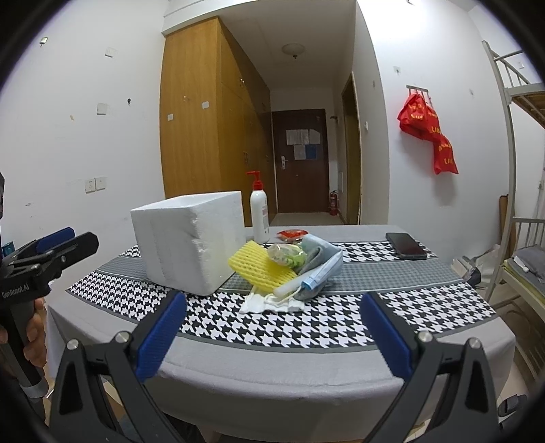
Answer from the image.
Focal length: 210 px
Q1. Need depth of the white foam box from the camera. Use centimetres. Roughly is fine.
A1. 32

Q2. Judging from the image, how far is pixel (346,387) from pixel (292,312)? Use centimetres. Roughly is fine.
A2. 15

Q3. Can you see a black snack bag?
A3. No

